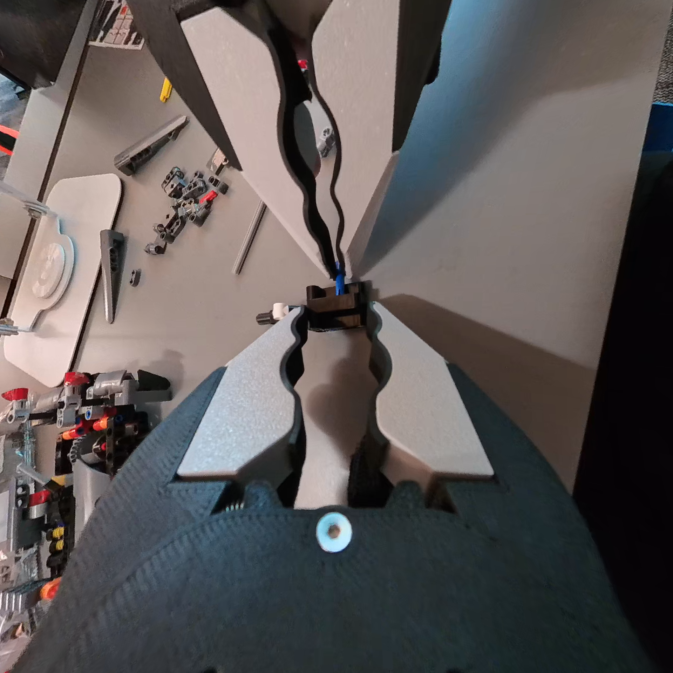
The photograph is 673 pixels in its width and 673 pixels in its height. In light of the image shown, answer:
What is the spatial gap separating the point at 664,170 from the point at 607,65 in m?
0.056

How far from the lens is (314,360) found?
0.164 meters

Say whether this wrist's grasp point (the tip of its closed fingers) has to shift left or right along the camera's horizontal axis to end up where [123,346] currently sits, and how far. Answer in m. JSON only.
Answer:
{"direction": "left", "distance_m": 0.185}

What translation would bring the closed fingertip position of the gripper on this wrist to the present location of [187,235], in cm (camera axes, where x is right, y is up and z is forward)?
(-12.2, 6.7, 7.9)

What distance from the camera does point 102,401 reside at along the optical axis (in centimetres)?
19.2

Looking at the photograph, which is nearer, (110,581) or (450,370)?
(110,581)

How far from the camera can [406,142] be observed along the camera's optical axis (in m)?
0.160

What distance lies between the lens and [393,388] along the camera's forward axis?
0.276ft

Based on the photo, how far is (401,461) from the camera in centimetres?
6.7

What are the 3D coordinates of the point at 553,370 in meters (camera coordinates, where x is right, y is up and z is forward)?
(0.090, -0.014, 0.116)

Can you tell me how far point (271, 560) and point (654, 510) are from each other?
0.436 ft

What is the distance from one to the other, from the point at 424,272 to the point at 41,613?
39.8 cm

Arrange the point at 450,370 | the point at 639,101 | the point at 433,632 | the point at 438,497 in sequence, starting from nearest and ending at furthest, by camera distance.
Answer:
the point at 433,632
the point at 438,497
the point at 450,370
the point at 639,101

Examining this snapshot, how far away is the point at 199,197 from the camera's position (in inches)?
9.12

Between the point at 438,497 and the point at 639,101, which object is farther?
the point at 639,101

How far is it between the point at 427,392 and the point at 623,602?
106 millimetres

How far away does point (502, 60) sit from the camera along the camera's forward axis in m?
0.144

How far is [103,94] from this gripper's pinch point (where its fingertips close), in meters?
0.438

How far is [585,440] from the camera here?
4.30 inches

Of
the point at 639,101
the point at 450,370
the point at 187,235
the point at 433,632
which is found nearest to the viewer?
the point at 433,632

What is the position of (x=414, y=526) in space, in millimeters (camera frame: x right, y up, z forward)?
(14, -34, 50)

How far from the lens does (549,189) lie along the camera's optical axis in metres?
0.127

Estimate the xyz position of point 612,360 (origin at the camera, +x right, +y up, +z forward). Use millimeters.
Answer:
(107, -9, 110)

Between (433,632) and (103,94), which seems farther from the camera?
(103,94)

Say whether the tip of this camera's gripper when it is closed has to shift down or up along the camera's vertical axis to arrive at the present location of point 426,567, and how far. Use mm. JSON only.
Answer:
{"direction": "down", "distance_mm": 52}

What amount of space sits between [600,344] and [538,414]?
0.036 meters

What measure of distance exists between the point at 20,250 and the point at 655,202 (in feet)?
2.009
